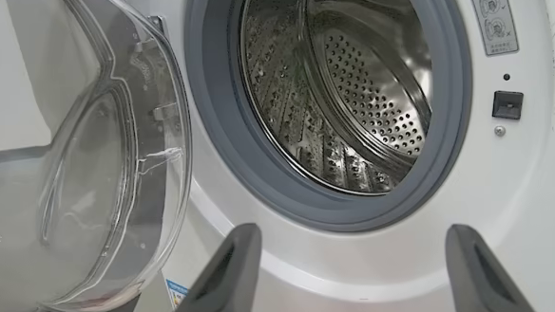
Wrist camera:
What distance separates point (222, 196) from the camera, in inches? A rough figure will do.
About 25 in.

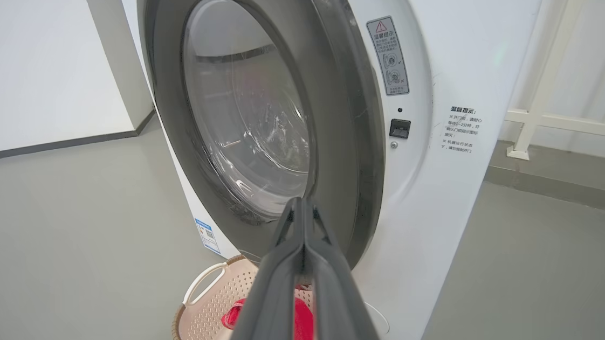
What distance separates point (392, 49) from the camera, in inches? A rough figure will do.
About 12 in.

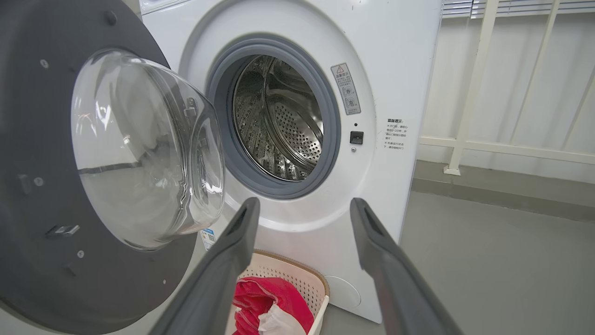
What distance separates point (540, 139) from the camera, in inches? A rough figure will do.
About 43 in.

